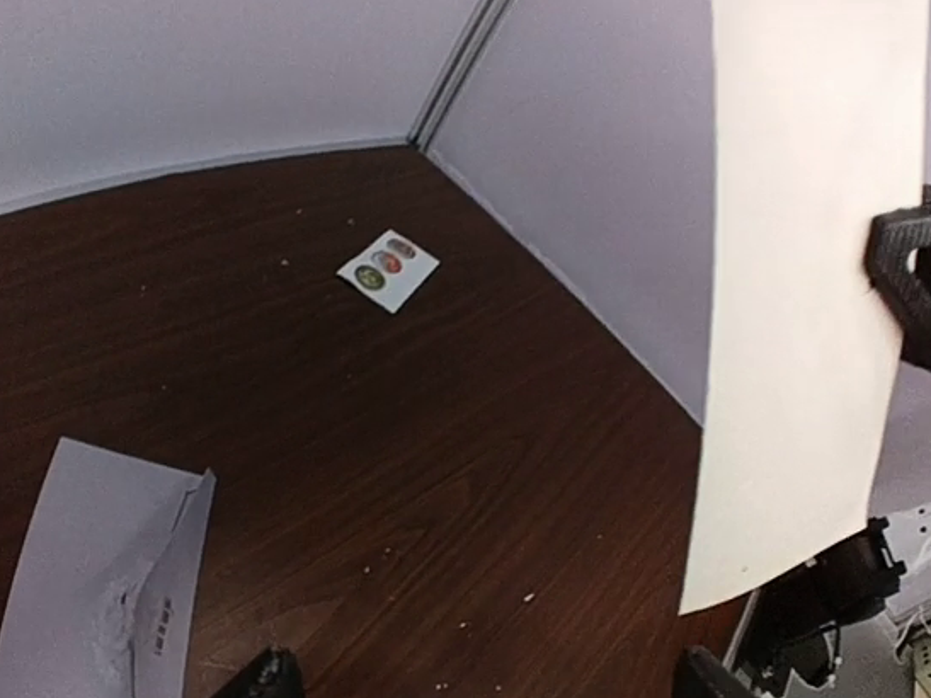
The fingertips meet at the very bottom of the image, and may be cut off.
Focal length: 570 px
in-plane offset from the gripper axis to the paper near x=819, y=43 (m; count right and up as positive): +0.070, +0.115
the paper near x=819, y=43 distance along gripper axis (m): 0.051
